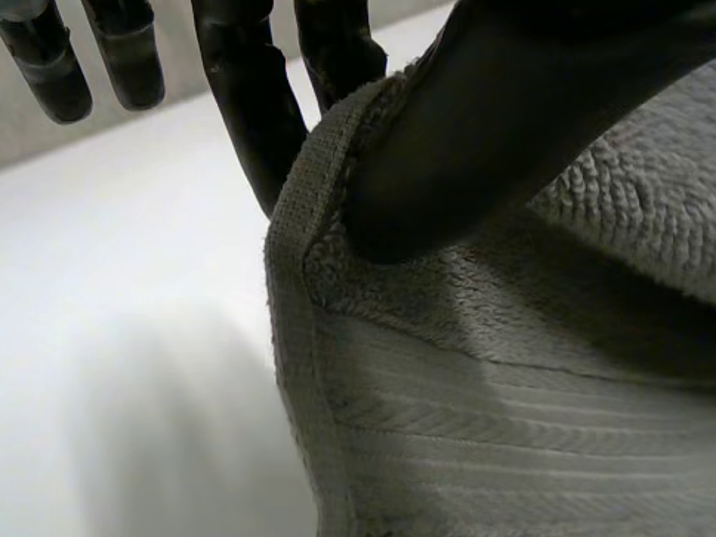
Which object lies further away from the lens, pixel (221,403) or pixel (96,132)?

Pixel (96,132).

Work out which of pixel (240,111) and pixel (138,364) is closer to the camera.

Pixel (240,111).

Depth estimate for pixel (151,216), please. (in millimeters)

437 mm.

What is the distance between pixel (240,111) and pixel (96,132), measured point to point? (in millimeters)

594 mm.

